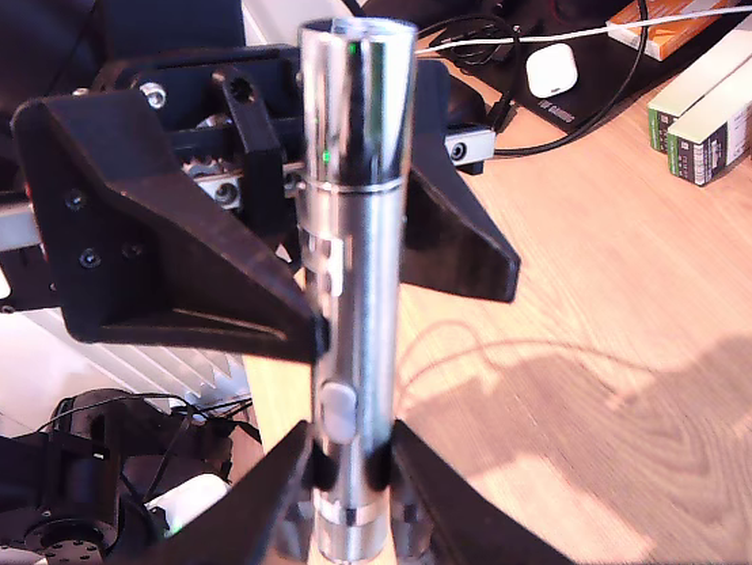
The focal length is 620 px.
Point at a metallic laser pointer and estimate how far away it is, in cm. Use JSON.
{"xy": [357, 295], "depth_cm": 10.0}
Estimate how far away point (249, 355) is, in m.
0.123
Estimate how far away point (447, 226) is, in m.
0.138
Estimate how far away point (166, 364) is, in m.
1.384
